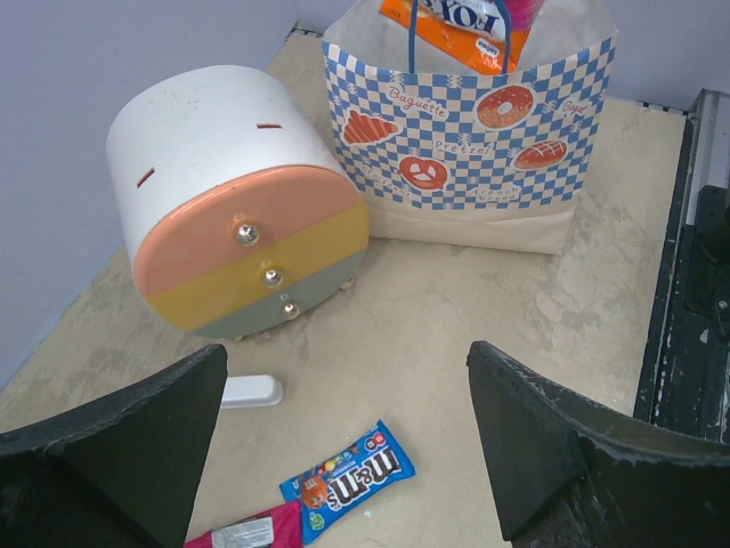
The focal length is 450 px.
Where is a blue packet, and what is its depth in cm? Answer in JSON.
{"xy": [373, 462], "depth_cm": 45.4}
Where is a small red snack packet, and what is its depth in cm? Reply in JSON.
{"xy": [275, 528], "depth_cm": 44.3}
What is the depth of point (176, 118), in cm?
39.6
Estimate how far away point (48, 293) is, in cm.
58.9
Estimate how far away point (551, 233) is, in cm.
52.7
